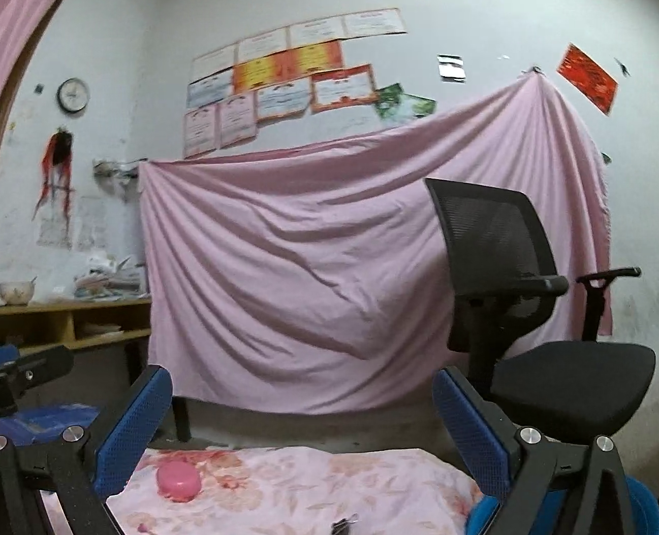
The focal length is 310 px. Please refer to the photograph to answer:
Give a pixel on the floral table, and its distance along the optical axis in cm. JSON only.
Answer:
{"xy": [301, 477], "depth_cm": 31.6}

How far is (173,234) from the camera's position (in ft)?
3.926

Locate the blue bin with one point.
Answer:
(641, 512)

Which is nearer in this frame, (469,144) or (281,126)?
(469,144)

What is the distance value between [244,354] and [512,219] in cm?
103.1

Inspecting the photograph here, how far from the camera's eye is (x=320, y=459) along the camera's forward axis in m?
0.352

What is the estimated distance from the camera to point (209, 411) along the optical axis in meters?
1.235

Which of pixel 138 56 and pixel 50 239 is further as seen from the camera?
pixel 138 56

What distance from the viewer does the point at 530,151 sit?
0.967m

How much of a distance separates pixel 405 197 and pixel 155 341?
3.674ft

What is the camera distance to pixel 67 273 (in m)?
1.015

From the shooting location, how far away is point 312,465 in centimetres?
34.1

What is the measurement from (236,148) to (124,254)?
808 mm

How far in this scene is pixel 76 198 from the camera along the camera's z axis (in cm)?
107.8

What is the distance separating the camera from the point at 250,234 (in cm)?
115.7

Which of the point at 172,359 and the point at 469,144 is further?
the point at 172,359

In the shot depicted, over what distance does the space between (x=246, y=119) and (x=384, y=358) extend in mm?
1149

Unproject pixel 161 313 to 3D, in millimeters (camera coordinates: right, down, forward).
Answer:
(-690, 191, 1150)

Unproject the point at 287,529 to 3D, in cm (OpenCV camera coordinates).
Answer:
(-3.4, 25.7, 22.5)
